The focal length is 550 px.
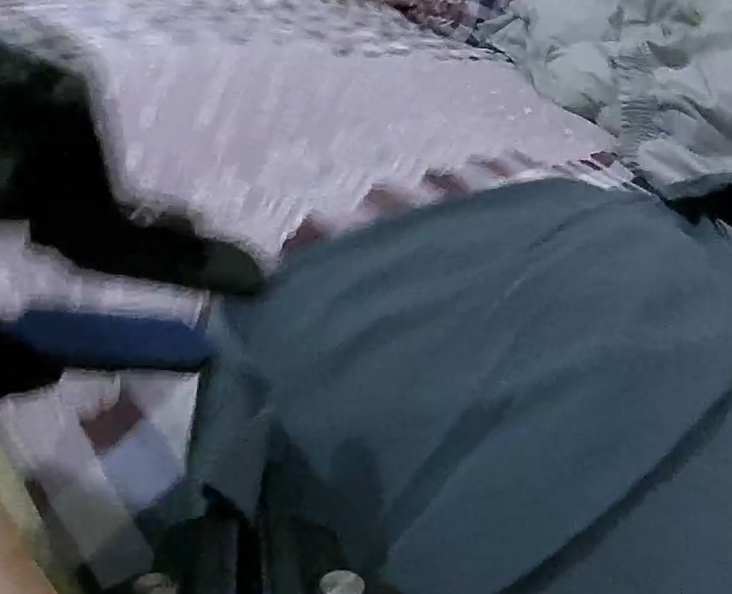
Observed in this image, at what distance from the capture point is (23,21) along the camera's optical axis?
35.8 cm

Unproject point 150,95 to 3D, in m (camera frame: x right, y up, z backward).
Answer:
(-0.105, 0.105, -0.255)

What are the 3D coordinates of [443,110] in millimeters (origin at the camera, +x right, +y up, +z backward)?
(54, 120, -347)

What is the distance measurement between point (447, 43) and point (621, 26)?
0.910 ft

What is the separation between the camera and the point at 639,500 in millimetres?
145

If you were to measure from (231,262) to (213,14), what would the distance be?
464 millimetres

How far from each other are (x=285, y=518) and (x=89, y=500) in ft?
0.310

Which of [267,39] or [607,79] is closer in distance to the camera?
[267,39]

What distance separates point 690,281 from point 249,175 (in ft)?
0.717

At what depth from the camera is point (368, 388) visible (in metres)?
0.165

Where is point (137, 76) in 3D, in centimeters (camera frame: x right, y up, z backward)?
(-12.2, 12.6, -27.4)

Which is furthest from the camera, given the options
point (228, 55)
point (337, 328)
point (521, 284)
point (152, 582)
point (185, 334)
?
point (228, 55)

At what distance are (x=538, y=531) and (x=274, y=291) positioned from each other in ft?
0.369

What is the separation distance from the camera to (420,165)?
0.266m

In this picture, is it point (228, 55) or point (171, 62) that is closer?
point (171, 62)

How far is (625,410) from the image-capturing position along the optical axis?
0.162 meters

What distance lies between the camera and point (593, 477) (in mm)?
146

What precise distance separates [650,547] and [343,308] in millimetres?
125

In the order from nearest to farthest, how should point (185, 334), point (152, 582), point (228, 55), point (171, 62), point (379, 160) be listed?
1. point (152, 582)
2. point (185, 334)
3. point (379, 160)
4. point (171, 62)
5. point (228, 55)

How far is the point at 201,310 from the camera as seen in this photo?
0.616 ft

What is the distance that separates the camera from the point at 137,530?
0.479 feet

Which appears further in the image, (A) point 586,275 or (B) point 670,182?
(B) point 670,182

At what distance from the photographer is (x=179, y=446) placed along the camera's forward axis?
0.528ft
